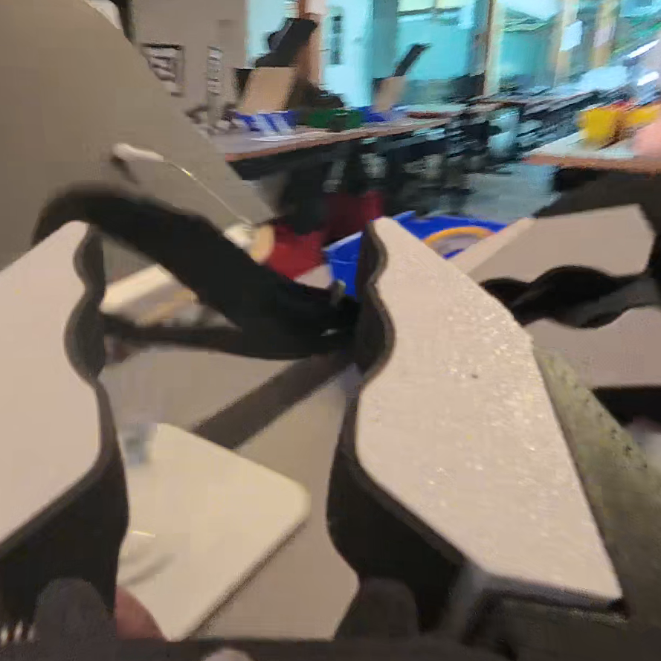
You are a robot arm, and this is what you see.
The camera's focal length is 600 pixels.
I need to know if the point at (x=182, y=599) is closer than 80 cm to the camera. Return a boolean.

True

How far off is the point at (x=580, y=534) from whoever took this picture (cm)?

Roughly 7.3 cm from the viewpoint.

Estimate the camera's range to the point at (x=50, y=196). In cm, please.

27.6 cm or so.

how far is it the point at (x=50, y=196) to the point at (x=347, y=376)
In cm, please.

roughly 35.3 cm

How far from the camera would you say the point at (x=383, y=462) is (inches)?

3.0 in from the camera.

